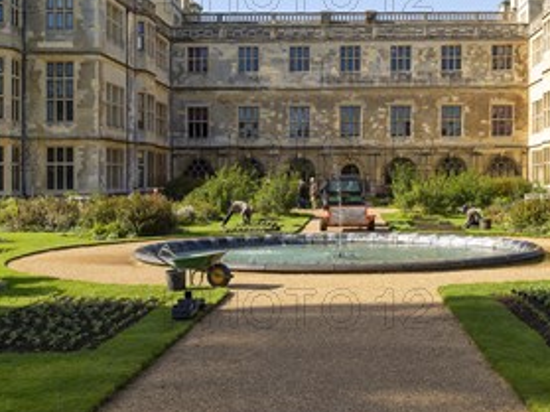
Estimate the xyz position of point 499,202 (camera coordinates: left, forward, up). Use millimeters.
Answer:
(-9018, 31299, 159)

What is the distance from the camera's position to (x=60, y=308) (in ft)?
38.9

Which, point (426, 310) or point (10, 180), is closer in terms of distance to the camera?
point (426, 310)

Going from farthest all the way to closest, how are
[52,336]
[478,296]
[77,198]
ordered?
[77,198]
[478,296]
[52,336]

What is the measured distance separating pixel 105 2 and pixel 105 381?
28.7m

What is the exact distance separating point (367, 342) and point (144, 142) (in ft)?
103

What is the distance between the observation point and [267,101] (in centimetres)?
4483

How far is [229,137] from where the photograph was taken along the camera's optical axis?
45.1 meters

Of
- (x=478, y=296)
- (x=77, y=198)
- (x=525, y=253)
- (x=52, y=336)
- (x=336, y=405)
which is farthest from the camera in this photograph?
(x=77, y=198)

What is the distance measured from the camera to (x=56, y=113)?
33908 millimetres

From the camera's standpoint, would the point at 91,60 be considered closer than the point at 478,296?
No

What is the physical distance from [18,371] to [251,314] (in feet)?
12.8

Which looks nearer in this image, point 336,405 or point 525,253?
point 336,405

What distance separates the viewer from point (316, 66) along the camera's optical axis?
146 feet

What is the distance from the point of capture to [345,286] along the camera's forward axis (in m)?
14.0

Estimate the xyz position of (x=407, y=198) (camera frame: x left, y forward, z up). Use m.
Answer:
(-5.40, 32.18, 0.32)

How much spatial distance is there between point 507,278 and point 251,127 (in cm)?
3143

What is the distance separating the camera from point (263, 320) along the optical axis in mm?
11242

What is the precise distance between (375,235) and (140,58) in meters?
21.3

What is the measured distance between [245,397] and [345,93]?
123 ft

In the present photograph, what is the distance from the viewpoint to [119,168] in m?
36.9

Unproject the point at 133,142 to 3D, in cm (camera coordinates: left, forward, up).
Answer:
(655, 3812, 295)

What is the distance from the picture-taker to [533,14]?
142ft
